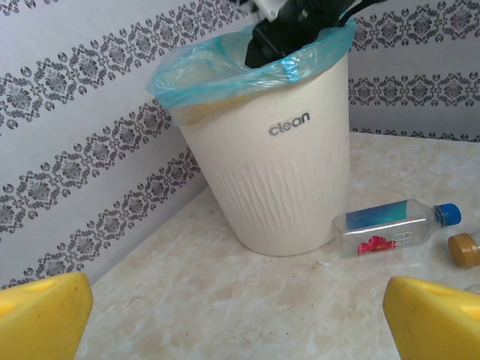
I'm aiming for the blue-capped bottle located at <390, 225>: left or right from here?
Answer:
Right
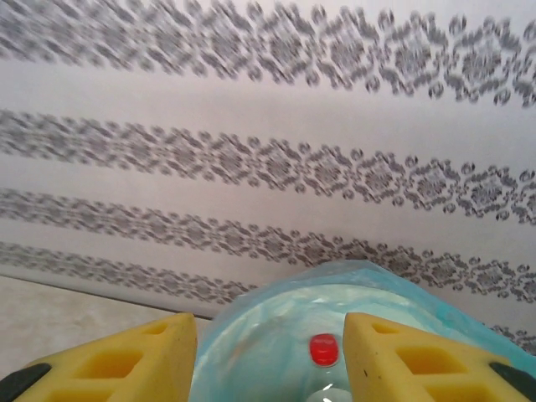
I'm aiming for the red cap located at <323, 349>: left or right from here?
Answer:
Right
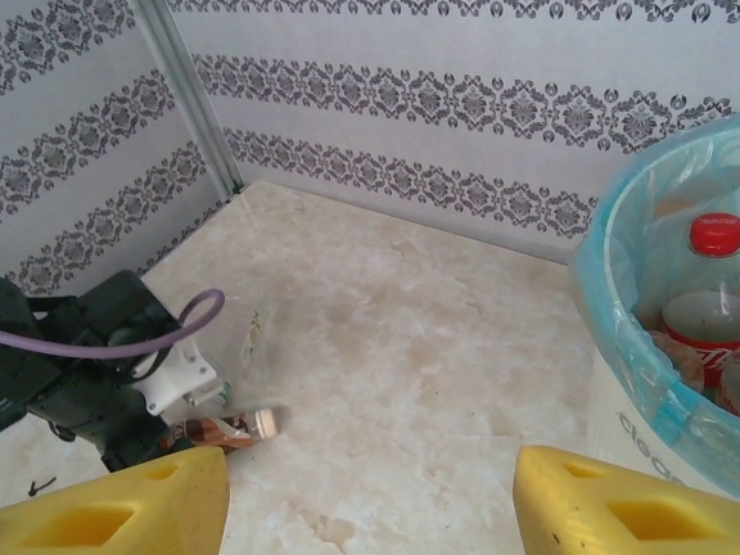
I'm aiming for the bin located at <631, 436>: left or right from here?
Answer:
Right
